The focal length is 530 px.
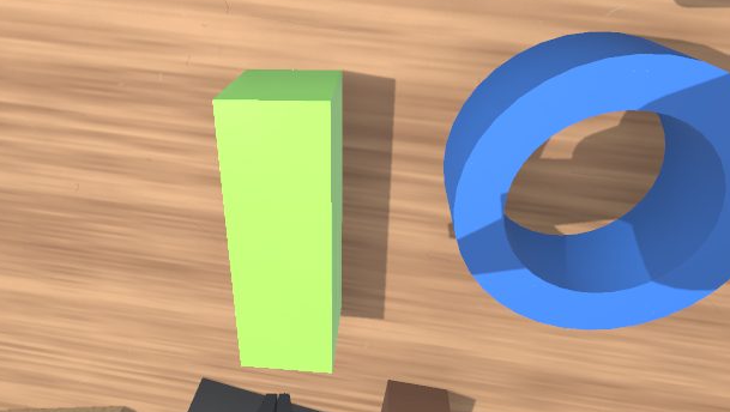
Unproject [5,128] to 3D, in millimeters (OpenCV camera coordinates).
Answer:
(-185, -40, 257)

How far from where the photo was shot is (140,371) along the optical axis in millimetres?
327

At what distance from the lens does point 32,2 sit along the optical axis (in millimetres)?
230

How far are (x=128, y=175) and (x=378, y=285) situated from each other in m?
0.144

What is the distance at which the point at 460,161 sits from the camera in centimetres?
21.3

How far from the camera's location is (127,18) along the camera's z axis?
232 mm

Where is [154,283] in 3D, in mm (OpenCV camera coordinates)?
(-121, 45, 296)

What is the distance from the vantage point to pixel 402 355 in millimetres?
309

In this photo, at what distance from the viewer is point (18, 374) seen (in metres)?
0.335

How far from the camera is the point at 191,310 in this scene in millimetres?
303

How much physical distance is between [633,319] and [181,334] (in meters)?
0.236

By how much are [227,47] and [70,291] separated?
0.180 m

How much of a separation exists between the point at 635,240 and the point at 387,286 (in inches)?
4.61

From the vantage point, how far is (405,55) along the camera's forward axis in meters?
0.235

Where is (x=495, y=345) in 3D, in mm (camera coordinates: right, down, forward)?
(71, 77, 302)

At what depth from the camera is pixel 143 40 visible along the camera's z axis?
23.6cm
